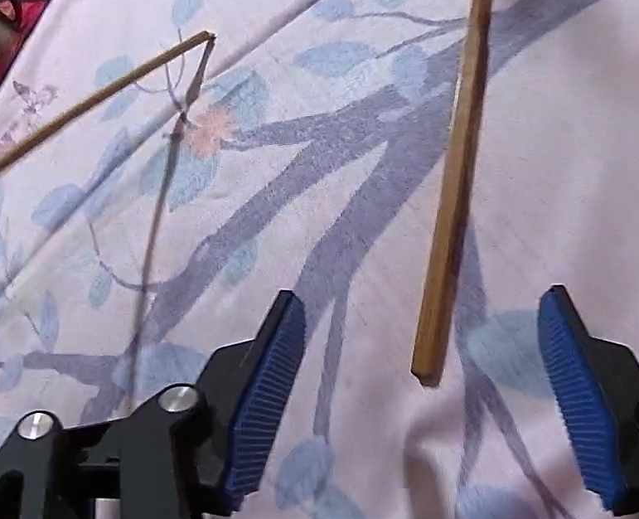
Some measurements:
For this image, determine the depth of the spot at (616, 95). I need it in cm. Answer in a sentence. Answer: In this image, the depth of the spot at (616, 95) is roughly 15 centimeters.
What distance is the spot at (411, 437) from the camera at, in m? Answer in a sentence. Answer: The estimated depth of the spot at (411, 437) from the camera is 0.15 meters.
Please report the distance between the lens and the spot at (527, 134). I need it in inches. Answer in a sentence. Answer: The z-distance from the camera to the spot at (527, 134) is 6 inches.
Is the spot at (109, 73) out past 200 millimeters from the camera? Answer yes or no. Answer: Yes.
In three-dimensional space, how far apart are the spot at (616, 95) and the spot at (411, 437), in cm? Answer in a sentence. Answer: In the real scene, the spot at (616, 95) and the spot at (411, 437) are separated by 13 centimeters, point to point.
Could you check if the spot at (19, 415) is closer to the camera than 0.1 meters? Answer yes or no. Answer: No.
